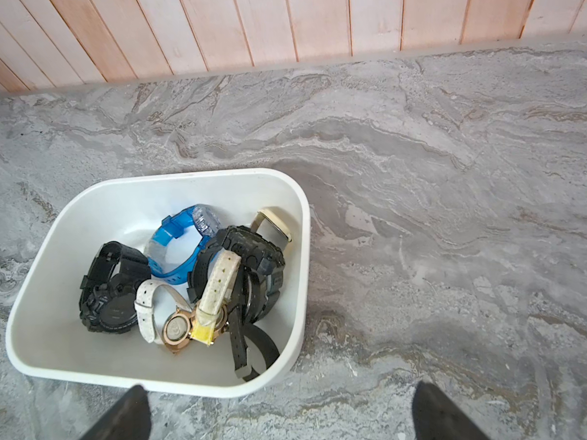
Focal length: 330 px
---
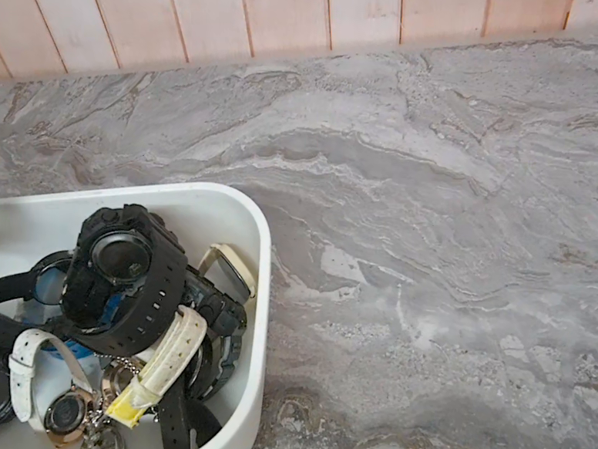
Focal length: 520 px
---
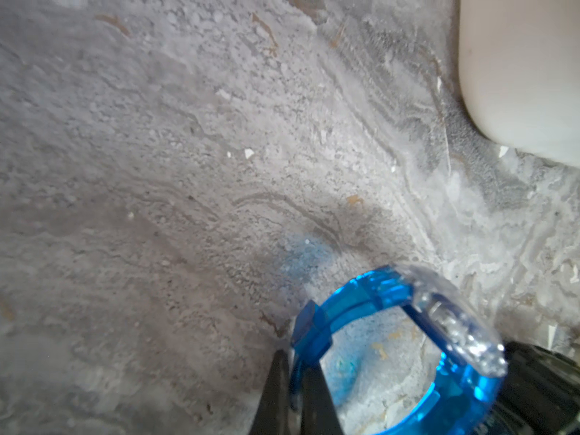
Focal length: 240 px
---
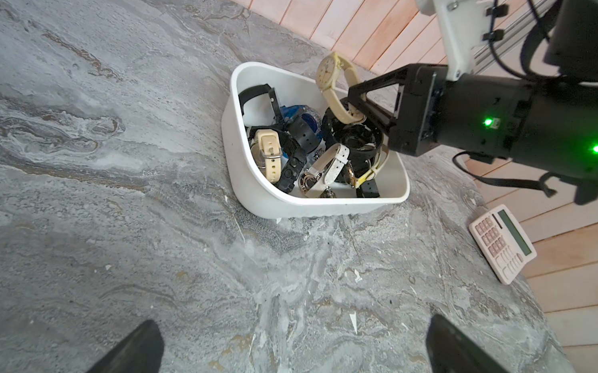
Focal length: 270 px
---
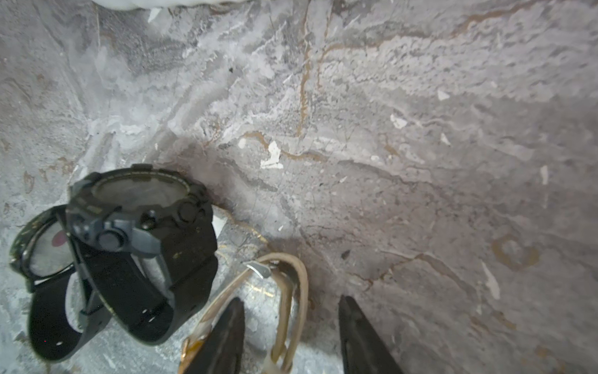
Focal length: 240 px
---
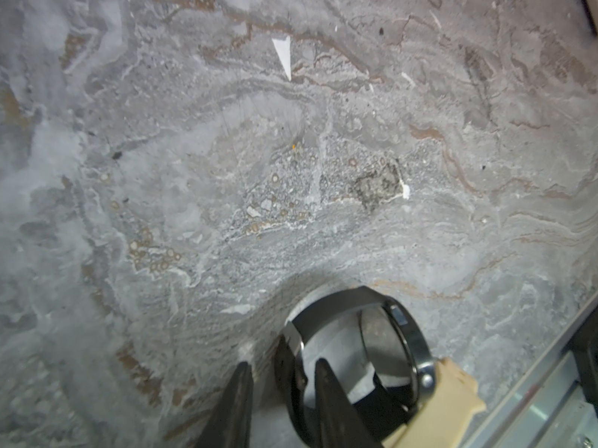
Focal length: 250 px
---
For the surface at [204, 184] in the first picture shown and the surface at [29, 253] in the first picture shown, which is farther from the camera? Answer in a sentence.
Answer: Between the surface at [29, 253] in the first picture shown and the surface at [204, 184] in the first picture shown, the one that lies farther from the camera is the surface at [29, 253] in the first picture shown.
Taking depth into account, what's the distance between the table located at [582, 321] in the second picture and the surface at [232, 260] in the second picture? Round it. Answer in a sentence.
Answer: The estimated distance from the surface at [232, 260] in the second picture to the table located at [582, 321] in the second picture is 8 inches.
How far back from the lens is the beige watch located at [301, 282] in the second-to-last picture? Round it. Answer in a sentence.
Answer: The range from the camera to the beige watch located at [301, 282] in the second-to-last picture is 4 inches.
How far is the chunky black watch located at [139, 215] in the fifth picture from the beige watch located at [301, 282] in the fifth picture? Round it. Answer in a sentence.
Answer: The chunky black watch located at [139, 215] in the fifth picture and the beige watch located at [301, 282] in the fifth picture are 3 inches apart.
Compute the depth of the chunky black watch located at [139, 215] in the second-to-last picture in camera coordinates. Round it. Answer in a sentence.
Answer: Looking through the camera, the chunky black watch located at [139, 215] in the second-to-last picture is about 4 inches away.
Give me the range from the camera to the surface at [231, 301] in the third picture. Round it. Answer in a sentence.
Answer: The surface at [231, 301] in the third picture appears at a camera distance of 4 inches.
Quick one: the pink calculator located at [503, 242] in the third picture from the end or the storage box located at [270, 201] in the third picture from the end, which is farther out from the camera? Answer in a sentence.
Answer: Between the storage box located at [270, 201] in the third picture from the end and the pink calculator located at [503, 242] in the third picture from the end, the more distant from the lens is the pink calculator.
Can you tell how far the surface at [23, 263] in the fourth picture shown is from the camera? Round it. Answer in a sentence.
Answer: The distance between the camera and the surface at [23, 263] in the fourth picture shown comes out to 7 inches.
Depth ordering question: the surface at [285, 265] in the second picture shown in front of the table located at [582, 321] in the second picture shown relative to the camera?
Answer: No.
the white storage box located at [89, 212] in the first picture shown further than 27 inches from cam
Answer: No.
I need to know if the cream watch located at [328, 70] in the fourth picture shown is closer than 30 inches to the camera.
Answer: Yes.
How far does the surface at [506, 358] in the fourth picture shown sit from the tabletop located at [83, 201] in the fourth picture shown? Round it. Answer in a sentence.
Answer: The direct distance between the tabletop located at [83, 201] in the fourth picture shown and the surface at [506, 358] in the fourth picture shown works out to 23 inches.
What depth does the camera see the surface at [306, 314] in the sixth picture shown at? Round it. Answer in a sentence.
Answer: Seen from the camera, the surface at [306, 314] in the sixth picture shown lies at a depth of 4 inches.
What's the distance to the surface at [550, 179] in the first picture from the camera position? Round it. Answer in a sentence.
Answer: Seen from the camera, the surface at [550, 179] in the first picture lies at a depth of 12 inches.
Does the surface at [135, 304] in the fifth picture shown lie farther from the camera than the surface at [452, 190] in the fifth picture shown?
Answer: Yes.
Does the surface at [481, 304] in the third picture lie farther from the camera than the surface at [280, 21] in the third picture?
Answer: Yes.
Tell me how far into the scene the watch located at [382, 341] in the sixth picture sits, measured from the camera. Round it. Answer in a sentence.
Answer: The camera depth at the watch located at [382, 341] in the sixth picture is 4 inches.
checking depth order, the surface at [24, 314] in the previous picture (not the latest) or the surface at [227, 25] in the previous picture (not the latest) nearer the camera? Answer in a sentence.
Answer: Of the surface at [24, 314] in the previous picture (not the latest) and the surface at [227, 25] in the previous picture (not the latest), the shallower in depth is the surface at [227, 25] in the previous picture (not the latest).
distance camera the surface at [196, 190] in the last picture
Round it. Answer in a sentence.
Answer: Judging by eye, the surface at [196, 190] in the last picture is 4 inches from the camera.
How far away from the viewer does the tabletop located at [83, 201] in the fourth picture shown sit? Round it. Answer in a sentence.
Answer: The tabletop located at [83, 201] in the fourth picture shown is at a depth of 8 inches.
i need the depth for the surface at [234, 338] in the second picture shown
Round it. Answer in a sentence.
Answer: The surface at [234, 338] in the second picture shown lies at roughly 11 inches from the camera.
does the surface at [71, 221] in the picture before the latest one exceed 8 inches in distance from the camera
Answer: No.
